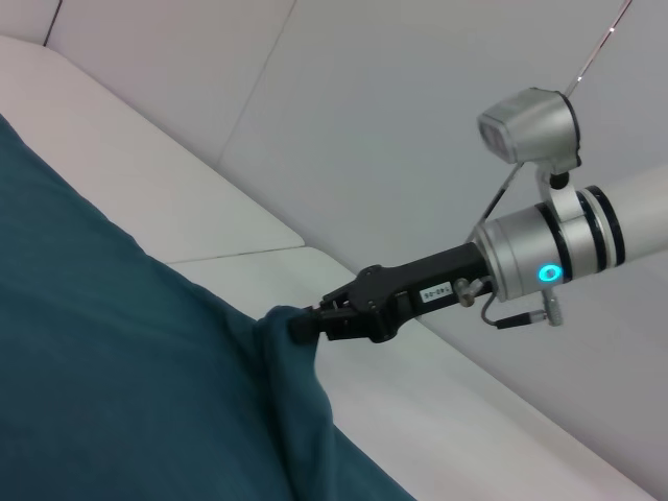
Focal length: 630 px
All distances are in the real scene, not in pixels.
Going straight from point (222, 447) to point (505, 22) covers 592mm.
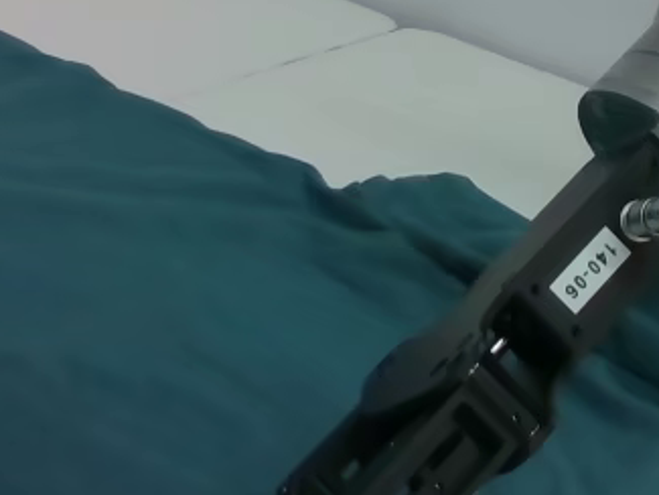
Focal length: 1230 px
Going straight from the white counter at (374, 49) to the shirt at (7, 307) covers 452mm.
